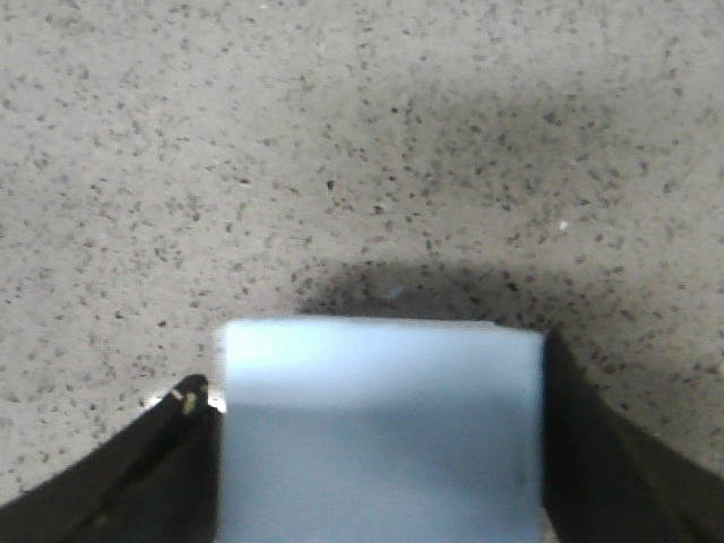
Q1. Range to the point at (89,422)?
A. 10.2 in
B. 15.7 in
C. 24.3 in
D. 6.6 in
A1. D. 6.6 in

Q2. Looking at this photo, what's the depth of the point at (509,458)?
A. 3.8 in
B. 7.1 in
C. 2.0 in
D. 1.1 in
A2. A. 3.8 in

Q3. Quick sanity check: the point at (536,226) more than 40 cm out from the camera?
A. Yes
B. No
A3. B. No

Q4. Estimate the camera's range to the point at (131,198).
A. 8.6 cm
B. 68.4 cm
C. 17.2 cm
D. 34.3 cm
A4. C. 17.2 cm

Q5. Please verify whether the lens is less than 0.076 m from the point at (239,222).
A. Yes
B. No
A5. B. No

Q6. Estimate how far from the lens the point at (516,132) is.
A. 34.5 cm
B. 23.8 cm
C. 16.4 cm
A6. C. 16.4 cm

